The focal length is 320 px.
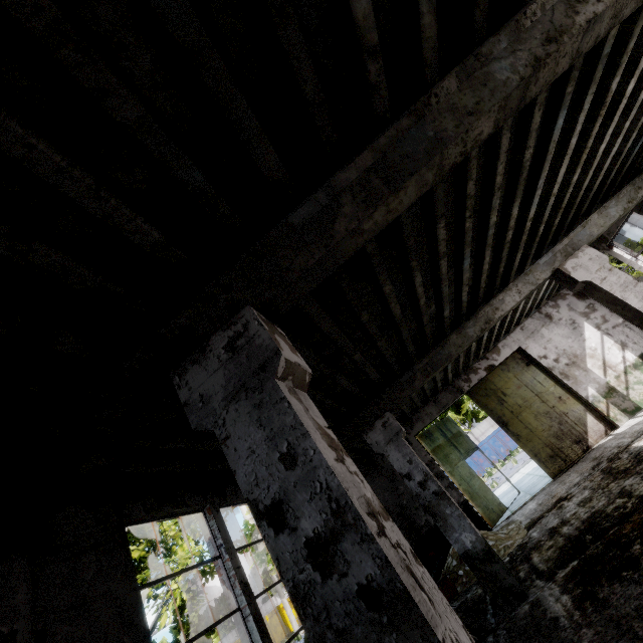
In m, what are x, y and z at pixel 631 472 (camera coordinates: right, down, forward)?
(6.77, 3.31, 7.03)

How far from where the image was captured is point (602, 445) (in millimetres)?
10461

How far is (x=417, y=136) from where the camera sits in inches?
102

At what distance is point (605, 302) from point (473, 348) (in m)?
4.22

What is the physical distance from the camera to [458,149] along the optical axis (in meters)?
2.66

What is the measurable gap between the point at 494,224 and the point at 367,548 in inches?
211

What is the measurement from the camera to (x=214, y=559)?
5.18 m

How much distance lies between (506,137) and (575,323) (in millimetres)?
11610

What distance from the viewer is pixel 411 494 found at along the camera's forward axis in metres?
12.2

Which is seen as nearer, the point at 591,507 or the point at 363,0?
the point at 363,0

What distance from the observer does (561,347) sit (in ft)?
40.3

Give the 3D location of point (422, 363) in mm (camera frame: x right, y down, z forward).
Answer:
(2433, 1005, 7746)

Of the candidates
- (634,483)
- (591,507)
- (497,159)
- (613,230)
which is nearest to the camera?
(497,159)

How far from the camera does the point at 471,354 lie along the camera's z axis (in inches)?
456

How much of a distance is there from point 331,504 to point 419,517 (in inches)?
487

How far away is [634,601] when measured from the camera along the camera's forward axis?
3826 mm

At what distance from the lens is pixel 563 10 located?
2.55 m

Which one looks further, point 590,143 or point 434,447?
point 434,447

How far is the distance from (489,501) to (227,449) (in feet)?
44.3

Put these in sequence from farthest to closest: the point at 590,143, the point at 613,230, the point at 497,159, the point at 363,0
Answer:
the point at 613,230
the point at 590,143
the point at 497,159
the point at 363,0

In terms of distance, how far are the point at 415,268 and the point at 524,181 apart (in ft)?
8.19

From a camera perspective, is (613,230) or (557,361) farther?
(557,361)

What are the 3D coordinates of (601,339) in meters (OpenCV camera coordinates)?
(10.37, 0.65, 11.91)
